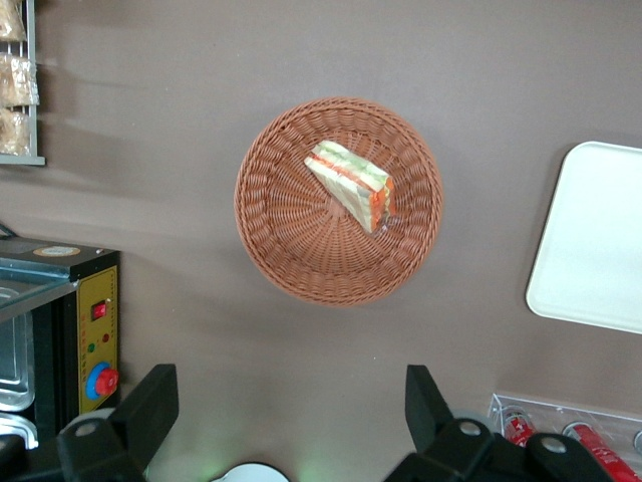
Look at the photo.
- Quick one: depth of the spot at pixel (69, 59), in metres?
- 0.592 metres
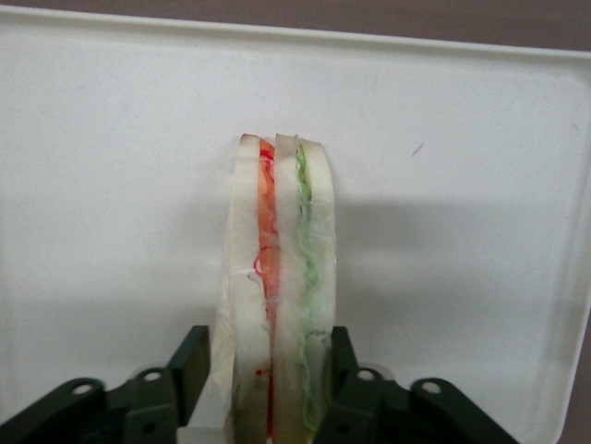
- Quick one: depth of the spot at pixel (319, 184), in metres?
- 0.155 metres
